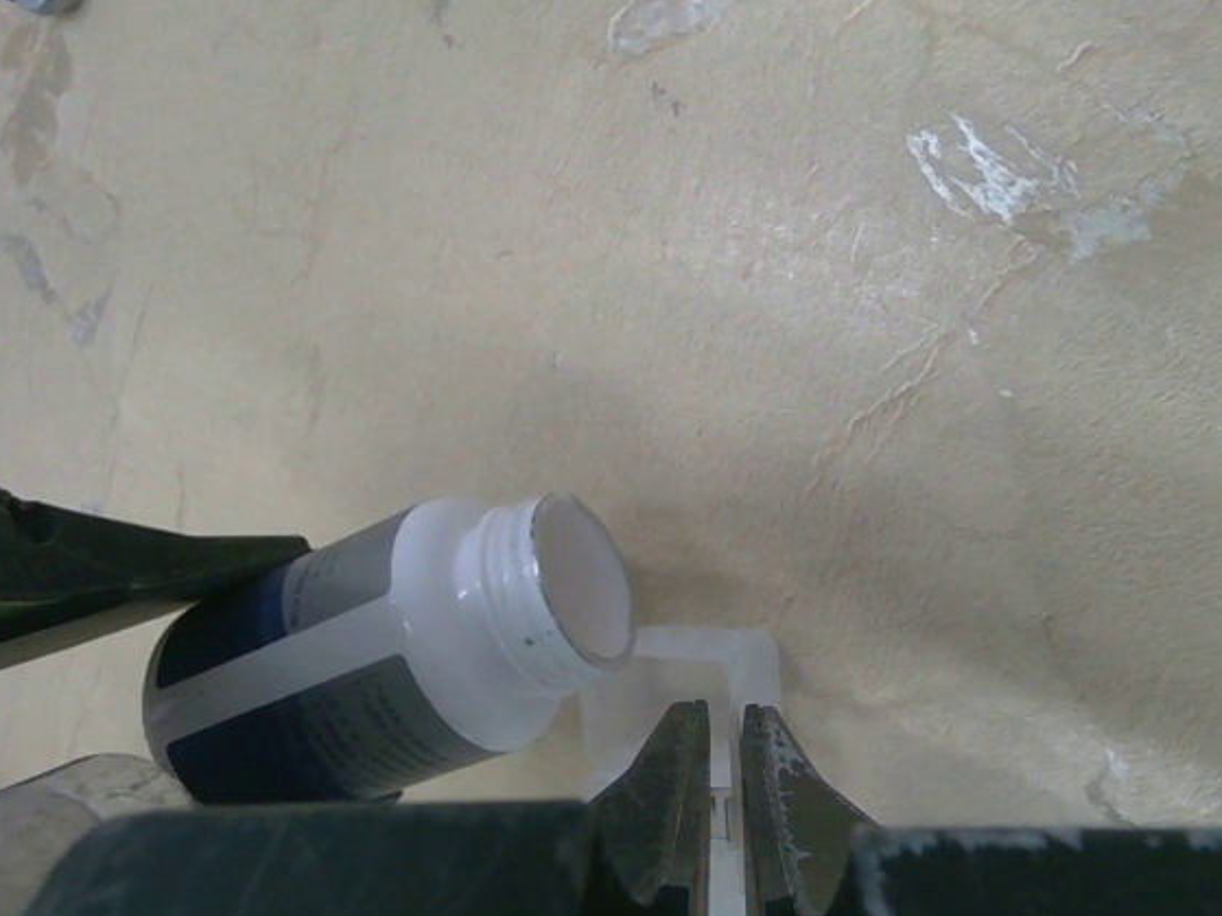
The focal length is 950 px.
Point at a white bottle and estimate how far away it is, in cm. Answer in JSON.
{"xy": [383, 667], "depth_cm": 16.4}
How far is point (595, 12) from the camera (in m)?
0.20
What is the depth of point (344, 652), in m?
0.17
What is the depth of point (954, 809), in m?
0.18
